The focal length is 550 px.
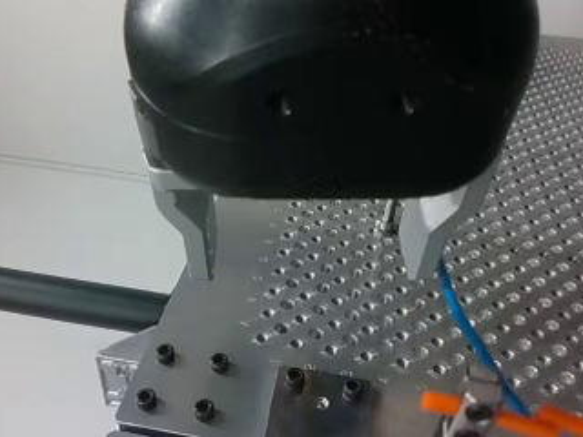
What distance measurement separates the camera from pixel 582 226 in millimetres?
435

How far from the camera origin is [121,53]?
1414 mm

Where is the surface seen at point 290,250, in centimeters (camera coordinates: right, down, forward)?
(-0.1, 2.2, 38.6)

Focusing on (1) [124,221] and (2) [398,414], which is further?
(1) [124,221]

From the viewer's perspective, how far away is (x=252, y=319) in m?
0.33

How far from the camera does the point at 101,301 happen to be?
0.37 metres

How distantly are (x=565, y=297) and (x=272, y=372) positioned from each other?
203 millimetres

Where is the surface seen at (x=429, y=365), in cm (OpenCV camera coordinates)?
(7.7, 8.2, 31.3)

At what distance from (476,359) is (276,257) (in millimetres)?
141

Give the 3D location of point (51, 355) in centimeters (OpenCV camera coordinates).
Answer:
(-51.1, 29.4, 115.7)

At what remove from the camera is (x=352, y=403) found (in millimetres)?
283

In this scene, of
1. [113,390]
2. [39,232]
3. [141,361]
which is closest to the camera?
[141,361]

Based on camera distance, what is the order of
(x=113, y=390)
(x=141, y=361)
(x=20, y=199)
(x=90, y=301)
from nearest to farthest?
(x=141, y=361) < (x=113, y=390) < (x=90, y=301) < (x=20, y=199)

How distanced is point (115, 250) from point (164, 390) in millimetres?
1184

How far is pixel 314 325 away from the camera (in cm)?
32.9

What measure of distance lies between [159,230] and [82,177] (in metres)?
0.36

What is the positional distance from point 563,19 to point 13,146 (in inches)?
58.76

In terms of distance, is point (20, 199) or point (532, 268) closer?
point (532, 268)

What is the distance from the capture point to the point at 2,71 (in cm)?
149.7

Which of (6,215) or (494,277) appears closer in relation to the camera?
(494,277)

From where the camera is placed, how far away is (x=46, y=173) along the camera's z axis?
1.65m

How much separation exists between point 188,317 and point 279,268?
73mm

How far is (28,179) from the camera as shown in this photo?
162.4 centimetres
